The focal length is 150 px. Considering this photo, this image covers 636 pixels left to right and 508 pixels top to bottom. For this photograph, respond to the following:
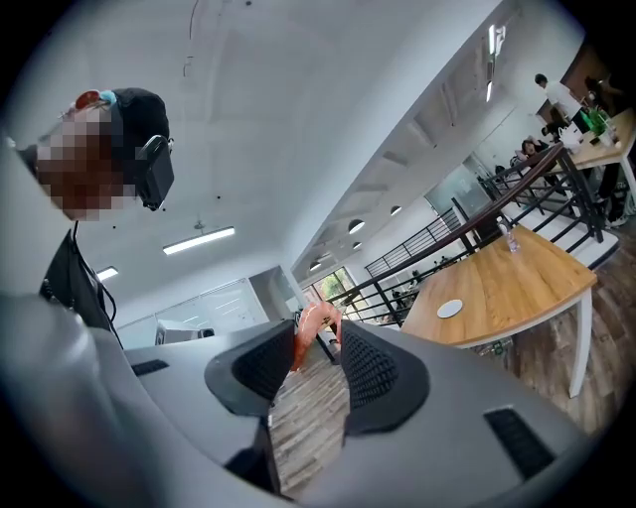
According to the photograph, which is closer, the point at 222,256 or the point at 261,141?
the point at 261,141

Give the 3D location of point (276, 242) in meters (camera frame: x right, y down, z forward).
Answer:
(-1.049, -0.293, 3.241)

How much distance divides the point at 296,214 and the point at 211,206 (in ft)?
4.79

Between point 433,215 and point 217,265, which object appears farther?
point 433,215

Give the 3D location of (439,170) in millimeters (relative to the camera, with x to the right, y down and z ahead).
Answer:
(3711, -2765, 3771)

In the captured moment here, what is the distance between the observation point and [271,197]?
2687 mm

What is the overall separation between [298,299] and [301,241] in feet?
3.96

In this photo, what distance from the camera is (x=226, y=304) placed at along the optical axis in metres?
2.31

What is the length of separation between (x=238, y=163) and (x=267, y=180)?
0.59 metres

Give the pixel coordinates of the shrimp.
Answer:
(309, 322)

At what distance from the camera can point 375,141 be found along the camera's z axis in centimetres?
116.0

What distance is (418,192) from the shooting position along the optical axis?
455.1 cm

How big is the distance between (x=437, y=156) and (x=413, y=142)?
1240mm

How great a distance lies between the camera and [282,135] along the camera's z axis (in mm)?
1771

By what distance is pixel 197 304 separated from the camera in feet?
6.79

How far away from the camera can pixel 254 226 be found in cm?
308.1

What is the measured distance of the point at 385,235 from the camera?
607.2cm

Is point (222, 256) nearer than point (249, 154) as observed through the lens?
No
